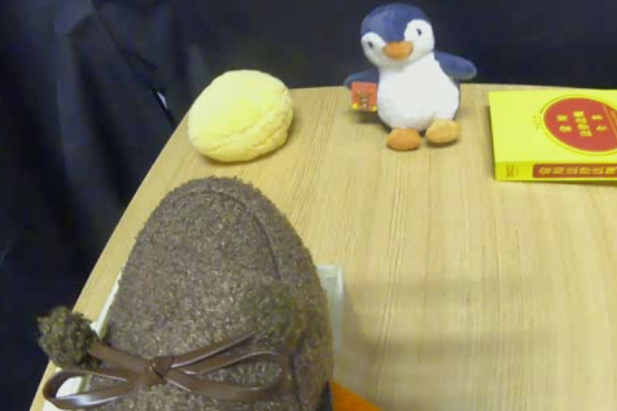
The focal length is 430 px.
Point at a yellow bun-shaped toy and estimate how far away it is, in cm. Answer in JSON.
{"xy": [244, 105], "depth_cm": 59.0}
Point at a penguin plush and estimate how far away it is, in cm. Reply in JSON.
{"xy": [416, 73], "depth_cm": 54.2}
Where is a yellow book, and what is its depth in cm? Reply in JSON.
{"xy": [578, 135], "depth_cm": 47.8}
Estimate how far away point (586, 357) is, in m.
0.341
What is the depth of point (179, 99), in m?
1.034
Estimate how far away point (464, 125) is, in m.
0.601
